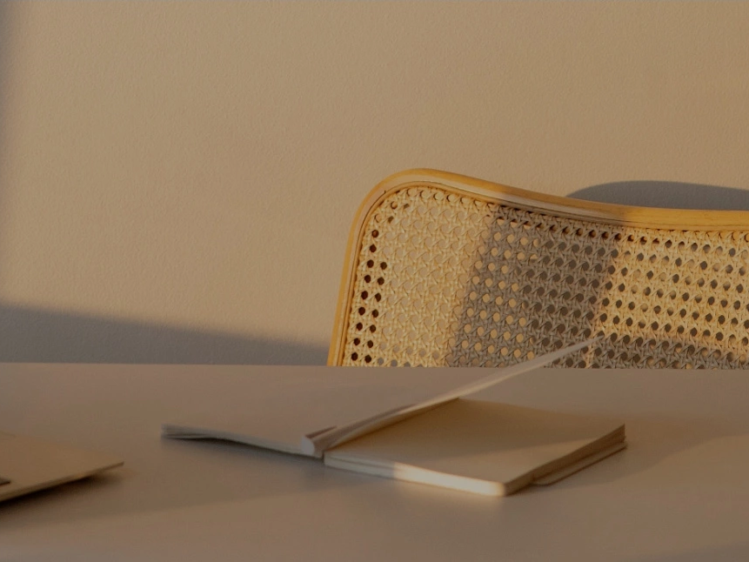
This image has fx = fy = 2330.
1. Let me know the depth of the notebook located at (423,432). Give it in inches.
About 58.5 inches
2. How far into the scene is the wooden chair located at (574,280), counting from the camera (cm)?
About 215.0 centimeters
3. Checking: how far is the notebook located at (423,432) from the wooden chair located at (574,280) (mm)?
About 707 millimeters
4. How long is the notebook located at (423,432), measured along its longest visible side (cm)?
About 29.1 centimeters
